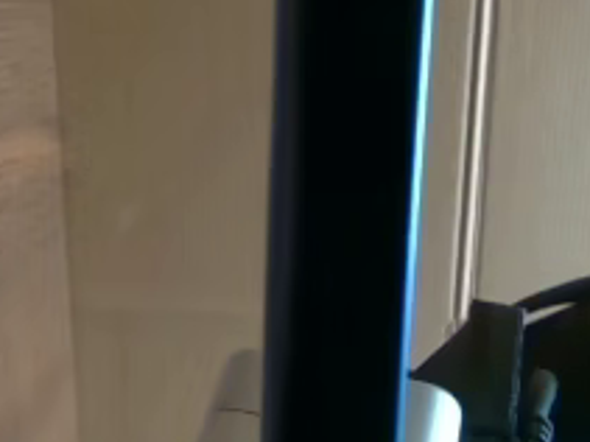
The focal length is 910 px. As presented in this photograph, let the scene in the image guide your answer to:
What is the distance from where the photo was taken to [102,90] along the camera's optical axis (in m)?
0.962

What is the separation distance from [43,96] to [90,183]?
0.117 metres

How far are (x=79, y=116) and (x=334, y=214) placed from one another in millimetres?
951

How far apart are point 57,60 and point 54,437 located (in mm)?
406

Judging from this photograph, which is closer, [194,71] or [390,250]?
[390,250]

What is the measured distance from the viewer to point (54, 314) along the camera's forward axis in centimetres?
96.7

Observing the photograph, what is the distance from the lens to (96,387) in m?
1.064

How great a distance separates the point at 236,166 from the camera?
97.5 centimetres

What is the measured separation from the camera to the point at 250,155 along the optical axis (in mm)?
970

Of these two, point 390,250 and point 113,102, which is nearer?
point 390,250

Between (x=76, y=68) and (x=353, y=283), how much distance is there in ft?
3.098

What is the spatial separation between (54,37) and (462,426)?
0.859m

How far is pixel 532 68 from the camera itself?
3.025 ft

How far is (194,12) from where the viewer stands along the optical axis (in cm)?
93.2

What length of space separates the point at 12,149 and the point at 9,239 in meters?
0.082

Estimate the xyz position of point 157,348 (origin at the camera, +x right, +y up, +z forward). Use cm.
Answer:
(-15.8, -14.6, 104.4)

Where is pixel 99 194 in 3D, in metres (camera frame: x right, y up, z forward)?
(-0.216, 0.029, 0.995)

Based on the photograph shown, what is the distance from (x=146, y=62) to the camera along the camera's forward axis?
0.950 metres

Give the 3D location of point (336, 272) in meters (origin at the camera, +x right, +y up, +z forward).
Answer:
(0.003, -0.003, 0.057)

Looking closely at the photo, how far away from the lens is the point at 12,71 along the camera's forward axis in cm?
82.7
